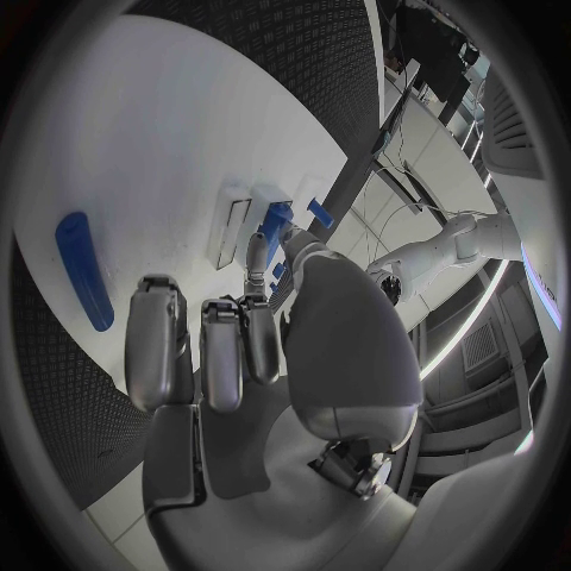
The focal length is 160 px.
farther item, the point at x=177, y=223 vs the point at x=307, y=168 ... point at x=307, y=168
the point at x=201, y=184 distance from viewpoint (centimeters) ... 8.1
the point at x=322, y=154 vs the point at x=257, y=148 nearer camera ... point at x=257, y=148
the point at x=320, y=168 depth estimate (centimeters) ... 19.9
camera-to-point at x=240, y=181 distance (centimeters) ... 10.5
